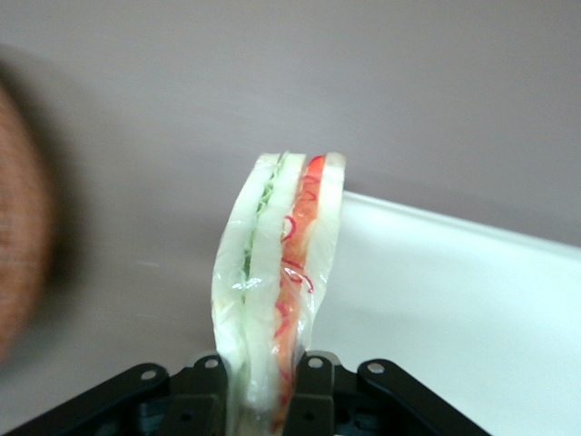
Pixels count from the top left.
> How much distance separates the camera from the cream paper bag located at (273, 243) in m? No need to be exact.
not in frame
> quick q: the spot at pixel (253, 153) under 0.13 meters from the cam? Reply YES or NO.
NO
> What is the direct line distance between the sandwich located at (277, 291) and the spot at pixel (342, 52) in m? No need to be exact.
0.20 meters
> From the spot at pixel (246, 46), how far is the spot at pixel (402, 146) in m? No need to be exact.
0.14 meters
